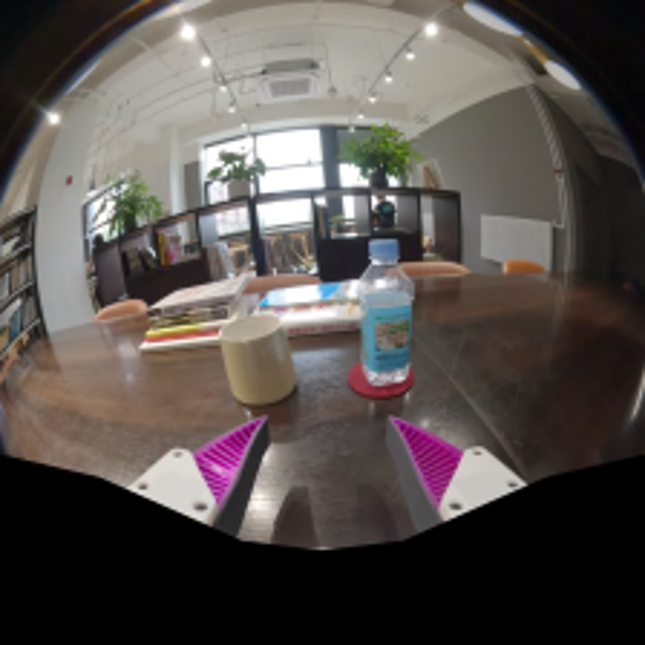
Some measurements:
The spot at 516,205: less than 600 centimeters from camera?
yes
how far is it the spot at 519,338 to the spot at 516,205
343 centimeters
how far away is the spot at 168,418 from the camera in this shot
26 centimeters
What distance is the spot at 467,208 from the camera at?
358 centimeters
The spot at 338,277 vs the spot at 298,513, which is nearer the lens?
the spot at 298,513
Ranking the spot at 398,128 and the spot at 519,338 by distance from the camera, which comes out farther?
the spot at 398,128
